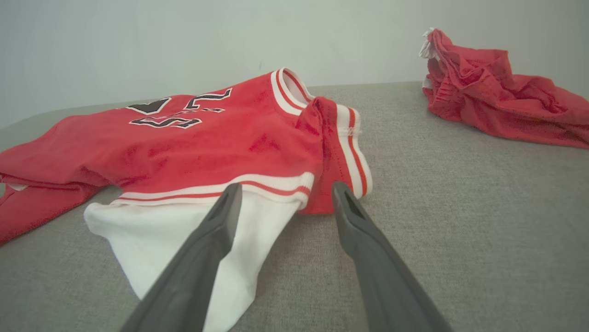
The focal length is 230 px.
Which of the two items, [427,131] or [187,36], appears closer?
[427,131]

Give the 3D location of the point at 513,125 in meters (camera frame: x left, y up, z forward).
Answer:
(-0.201, 0.053, 0.200)

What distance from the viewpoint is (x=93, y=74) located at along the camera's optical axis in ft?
1.869

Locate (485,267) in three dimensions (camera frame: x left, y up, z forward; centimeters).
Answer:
(-11.2, -5.0, 12.8)

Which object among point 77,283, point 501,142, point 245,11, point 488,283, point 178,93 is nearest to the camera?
point 488,283

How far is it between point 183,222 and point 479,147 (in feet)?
0.844

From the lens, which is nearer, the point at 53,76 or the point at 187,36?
the point at 187,36

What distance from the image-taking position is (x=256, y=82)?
240 millimetres

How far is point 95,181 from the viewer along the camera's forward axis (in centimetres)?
19.3

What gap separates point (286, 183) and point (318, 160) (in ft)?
0.090

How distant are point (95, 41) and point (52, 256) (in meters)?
0.607

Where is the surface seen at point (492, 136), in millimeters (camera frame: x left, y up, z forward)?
(-191, 45, 213)

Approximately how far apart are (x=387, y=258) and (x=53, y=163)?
287mm

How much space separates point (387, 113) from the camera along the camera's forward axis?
0.871 ft

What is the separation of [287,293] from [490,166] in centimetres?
19.4

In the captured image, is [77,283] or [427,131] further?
[427,131]

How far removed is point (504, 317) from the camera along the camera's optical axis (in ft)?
0.361

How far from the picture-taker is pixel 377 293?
0.065 m

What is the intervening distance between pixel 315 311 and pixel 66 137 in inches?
11.46

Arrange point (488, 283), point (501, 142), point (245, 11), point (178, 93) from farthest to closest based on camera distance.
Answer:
point (178, 93)
point (245, 11)
point (501, 142)
point (488, 283)

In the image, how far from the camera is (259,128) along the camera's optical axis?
0.643 feet

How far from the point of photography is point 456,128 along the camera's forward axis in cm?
22.7

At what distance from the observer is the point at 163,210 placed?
15.4 cm
